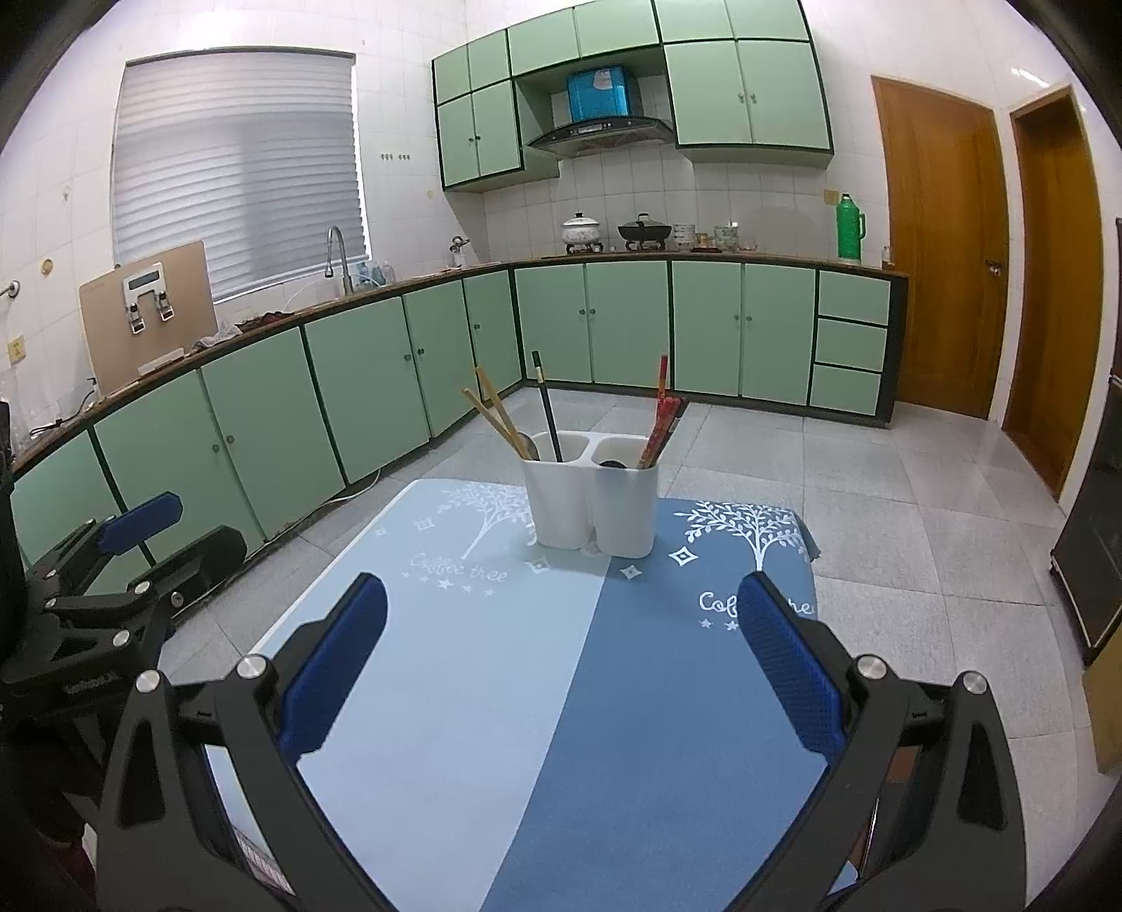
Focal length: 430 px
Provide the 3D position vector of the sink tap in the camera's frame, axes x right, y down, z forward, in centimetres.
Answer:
[-107.2, -87.8, 183.3]
